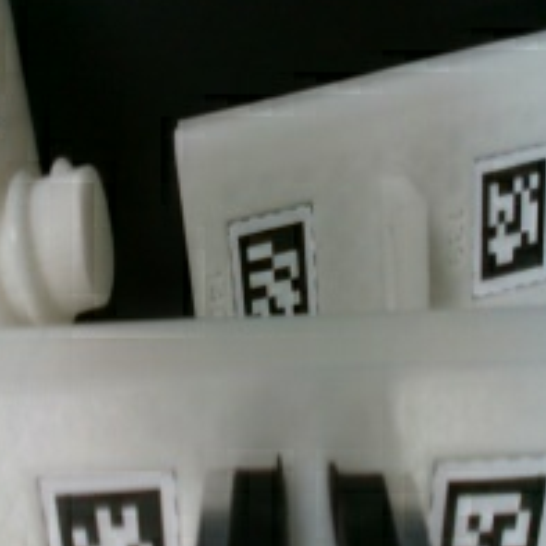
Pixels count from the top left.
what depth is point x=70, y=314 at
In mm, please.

109 millimetres.

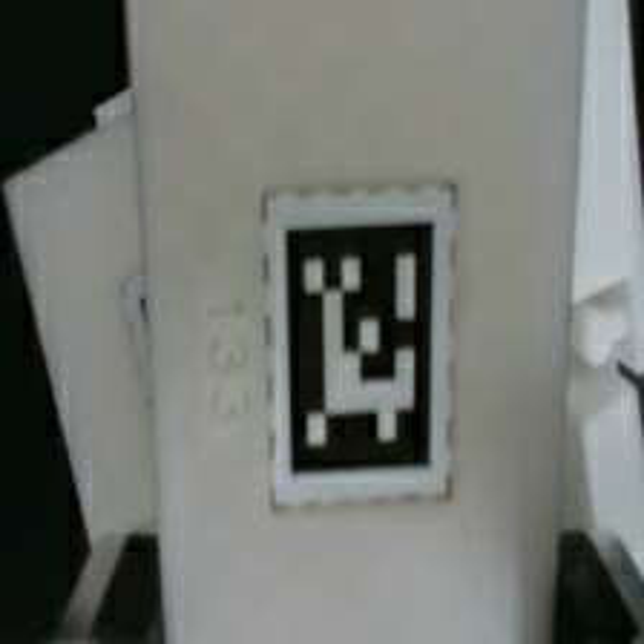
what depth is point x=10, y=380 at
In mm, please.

246 millimetres.

